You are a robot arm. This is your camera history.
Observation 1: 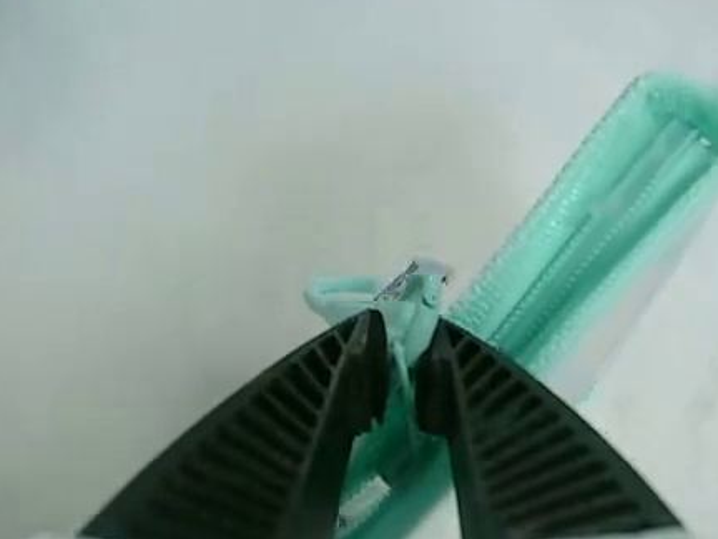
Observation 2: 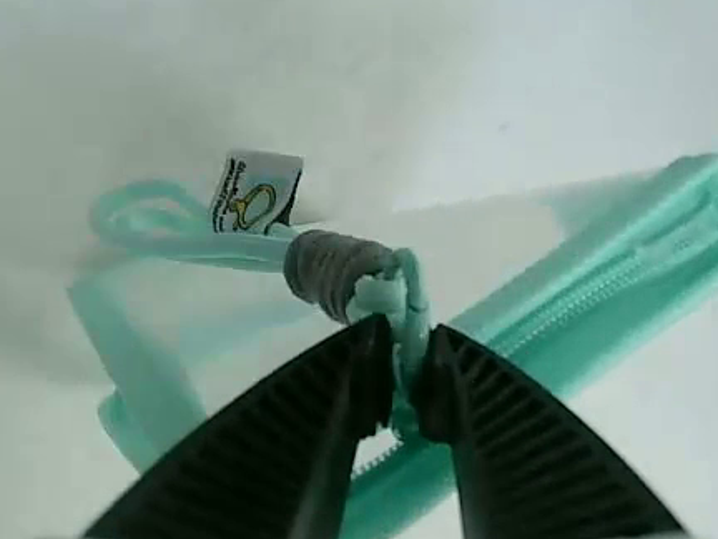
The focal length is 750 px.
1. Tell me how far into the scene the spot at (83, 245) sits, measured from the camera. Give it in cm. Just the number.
30.0
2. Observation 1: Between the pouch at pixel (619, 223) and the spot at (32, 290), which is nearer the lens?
pouch at pixel (619, 223)
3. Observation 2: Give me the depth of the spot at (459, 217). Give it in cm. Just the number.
36.0
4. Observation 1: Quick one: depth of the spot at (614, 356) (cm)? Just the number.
31.3
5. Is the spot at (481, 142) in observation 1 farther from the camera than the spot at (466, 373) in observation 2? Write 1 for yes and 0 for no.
1
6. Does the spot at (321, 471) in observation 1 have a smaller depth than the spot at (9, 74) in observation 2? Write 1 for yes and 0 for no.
1
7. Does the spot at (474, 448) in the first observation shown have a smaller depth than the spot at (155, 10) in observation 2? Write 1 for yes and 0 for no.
1
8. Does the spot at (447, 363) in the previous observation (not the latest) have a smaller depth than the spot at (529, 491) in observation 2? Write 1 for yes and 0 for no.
0
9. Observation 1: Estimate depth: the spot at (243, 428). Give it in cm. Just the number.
10.5
